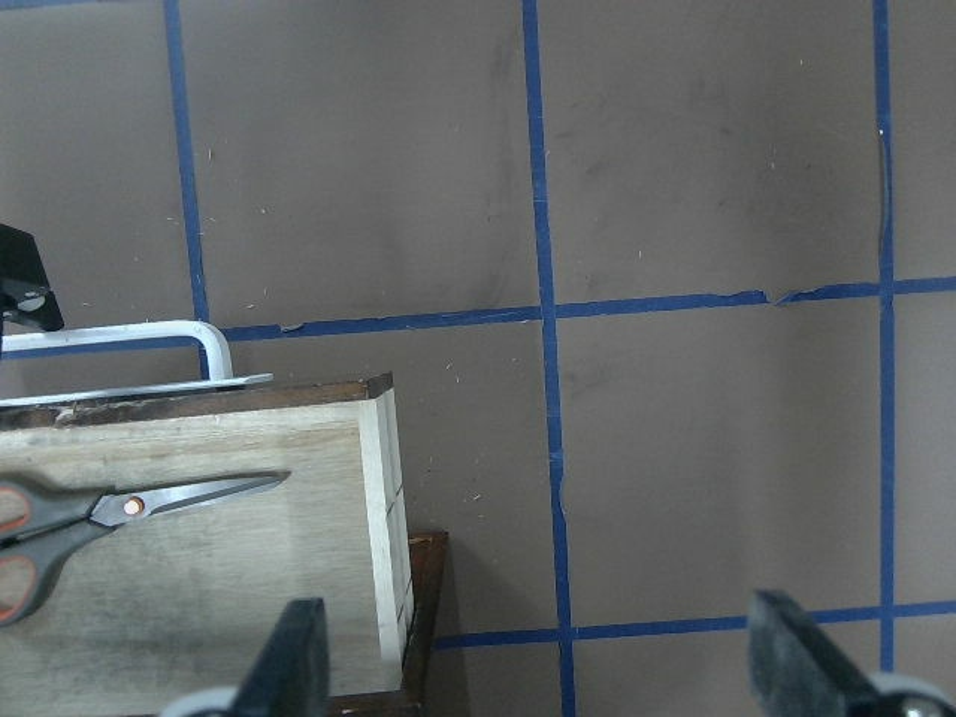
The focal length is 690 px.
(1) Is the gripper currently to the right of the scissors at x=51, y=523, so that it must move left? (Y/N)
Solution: Y
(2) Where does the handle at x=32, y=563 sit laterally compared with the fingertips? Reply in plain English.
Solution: 254 mm to the left, roughly.
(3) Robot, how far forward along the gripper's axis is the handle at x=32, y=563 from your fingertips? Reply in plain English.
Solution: About 200 mm, forward only.
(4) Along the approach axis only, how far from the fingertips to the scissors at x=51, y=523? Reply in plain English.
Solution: The scissors at x=51, y=523: 200 mm.
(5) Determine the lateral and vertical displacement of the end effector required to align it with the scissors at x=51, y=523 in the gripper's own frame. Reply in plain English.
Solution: The gripper should go 242 mm to the left and 50 mm down.
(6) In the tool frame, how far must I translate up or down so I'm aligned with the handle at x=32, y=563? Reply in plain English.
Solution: For the arm to point straight at the handle at x=32, y=563, its up/down shift in the tool frame is 72 mm down.
